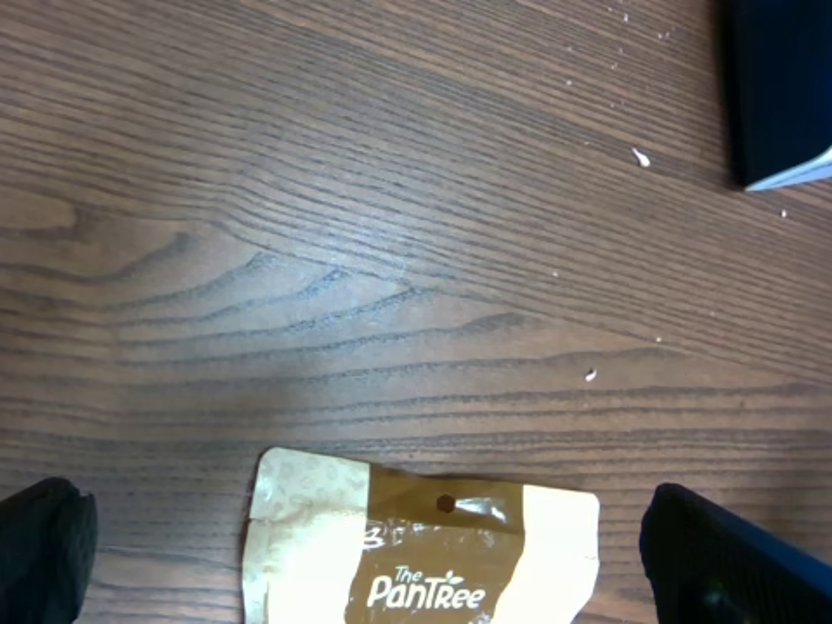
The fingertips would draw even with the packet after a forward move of 3.3 inches.
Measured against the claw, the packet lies right.
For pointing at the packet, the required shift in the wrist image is down.
